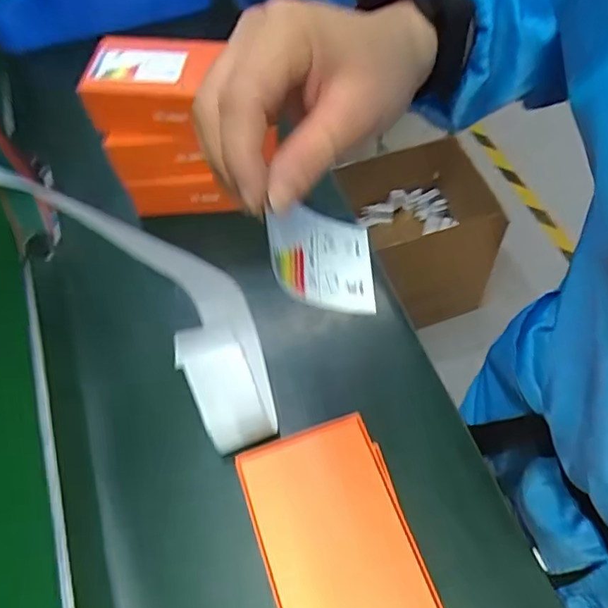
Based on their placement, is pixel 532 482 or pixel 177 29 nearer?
pixel 532 482

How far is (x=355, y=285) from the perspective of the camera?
28.5 cm

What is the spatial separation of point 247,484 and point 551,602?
311 mm

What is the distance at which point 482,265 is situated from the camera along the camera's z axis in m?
1.242

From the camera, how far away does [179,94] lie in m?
0.594

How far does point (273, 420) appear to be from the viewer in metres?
0.532

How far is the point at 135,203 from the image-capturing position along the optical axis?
0.711 m

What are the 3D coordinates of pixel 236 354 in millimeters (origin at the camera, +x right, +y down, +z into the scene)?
(-66, 51, 554)

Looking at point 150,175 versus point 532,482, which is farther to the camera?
point 150,175

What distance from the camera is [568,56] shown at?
0.856ft

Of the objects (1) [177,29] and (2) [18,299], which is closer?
(2) [18,299]

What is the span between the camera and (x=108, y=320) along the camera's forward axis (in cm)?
67.9

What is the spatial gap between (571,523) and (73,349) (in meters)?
0.554

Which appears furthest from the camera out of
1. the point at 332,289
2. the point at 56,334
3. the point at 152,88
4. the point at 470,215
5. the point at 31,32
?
the point at 470,215

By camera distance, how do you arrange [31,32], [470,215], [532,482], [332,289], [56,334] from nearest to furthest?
[332,289] < [532,482] < [56,334] < [31,32] < [470,215]

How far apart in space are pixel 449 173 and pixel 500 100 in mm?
847

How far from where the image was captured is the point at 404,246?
1143 millimetres

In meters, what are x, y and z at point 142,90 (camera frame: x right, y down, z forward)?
(-0.167, -0.223, 0.591)

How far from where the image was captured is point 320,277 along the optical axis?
27.4 cm

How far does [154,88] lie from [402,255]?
0.680m

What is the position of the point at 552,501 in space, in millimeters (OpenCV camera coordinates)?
(190, 151, 404)

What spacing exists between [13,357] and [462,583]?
0.585 metres

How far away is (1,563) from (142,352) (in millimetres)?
312
